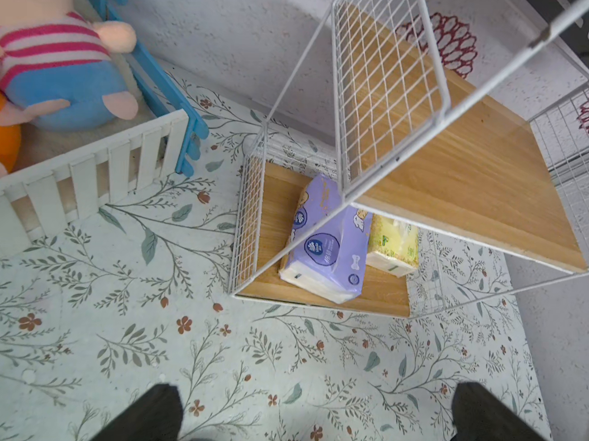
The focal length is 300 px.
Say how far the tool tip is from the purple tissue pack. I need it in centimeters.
Around 27 centimetres.
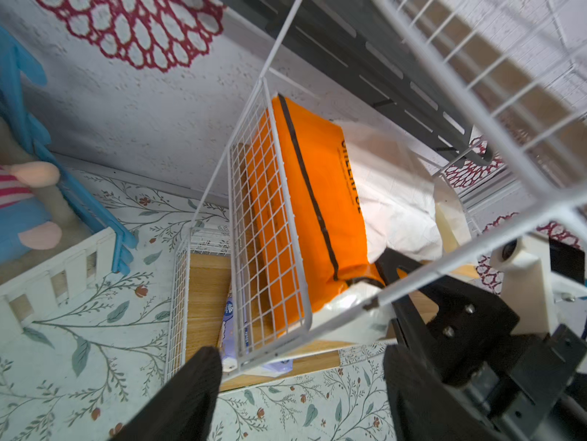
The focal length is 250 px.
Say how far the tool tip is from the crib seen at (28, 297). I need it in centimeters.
Around 31 centimetres.
